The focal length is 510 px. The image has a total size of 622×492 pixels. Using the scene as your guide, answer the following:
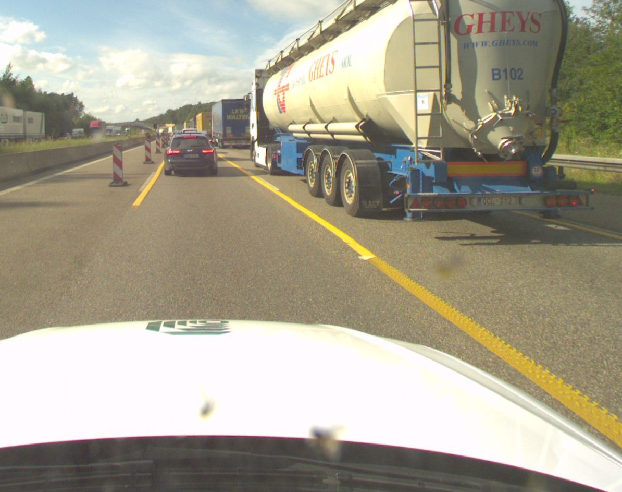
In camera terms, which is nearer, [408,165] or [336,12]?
[408,165]

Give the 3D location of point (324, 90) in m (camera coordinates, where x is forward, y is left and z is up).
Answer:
(10.14, -0.29, 3.04)

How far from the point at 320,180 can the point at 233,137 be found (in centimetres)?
2938

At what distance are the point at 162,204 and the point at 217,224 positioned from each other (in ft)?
8.15

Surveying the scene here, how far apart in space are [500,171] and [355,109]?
247cm

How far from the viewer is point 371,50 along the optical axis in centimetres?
761

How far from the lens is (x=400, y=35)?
682 centimetres

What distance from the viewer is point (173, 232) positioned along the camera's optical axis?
753 cm

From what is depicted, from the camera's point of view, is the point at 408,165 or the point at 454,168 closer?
the point at 454,168

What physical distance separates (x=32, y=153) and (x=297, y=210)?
1358 centimetres

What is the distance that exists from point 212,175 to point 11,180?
678 centimetres

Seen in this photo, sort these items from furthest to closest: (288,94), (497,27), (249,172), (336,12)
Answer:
(249,172) → (288,94) → (336,12) → (497,27)

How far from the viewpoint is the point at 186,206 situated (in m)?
10.1

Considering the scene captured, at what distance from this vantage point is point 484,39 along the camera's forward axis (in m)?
6.64

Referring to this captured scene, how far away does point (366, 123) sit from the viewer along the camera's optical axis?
835cm

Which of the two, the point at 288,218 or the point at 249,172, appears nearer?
the point at 288,218

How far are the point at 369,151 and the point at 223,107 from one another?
3158 cm

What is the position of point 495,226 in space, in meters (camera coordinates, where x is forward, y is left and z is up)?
(7.96, -2.42, 0.35)

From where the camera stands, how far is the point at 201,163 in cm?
1622

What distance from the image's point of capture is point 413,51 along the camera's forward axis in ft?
22.5

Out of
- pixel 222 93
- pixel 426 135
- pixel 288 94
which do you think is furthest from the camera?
pixel 222 93

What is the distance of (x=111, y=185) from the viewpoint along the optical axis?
44.3ft

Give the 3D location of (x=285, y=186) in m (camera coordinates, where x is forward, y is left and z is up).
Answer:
(13.60, 0.69, 1.51)
